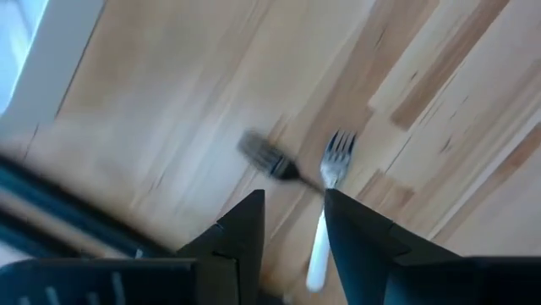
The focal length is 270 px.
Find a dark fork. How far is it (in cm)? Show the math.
Location: (267, 157)
Edge pixels: (273, 177), (289, 157)
Apparent size = √((289 - 273)² + (177 - 157)²) = 26 px
Actual size ≈ 2.4 cm
Depth = focal length × actual size / apparent size = 270 × 2.4 / 26 = 24.9 cm
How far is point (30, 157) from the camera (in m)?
0.256
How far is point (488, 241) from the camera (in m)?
0.259
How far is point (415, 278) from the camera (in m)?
0.052
